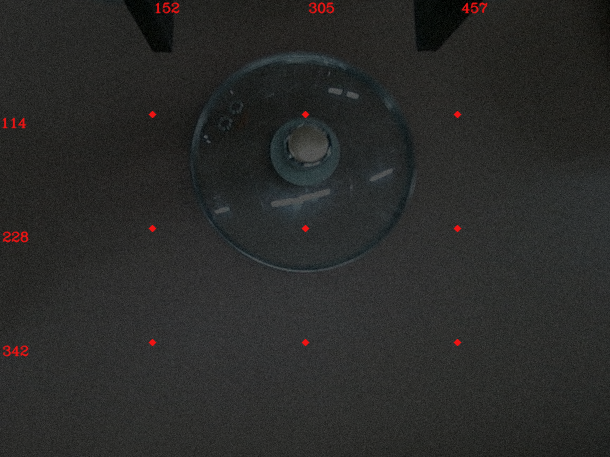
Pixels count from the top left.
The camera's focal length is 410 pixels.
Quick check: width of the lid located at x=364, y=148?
about 0.242 meters
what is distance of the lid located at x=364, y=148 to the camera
about 0.449 meters
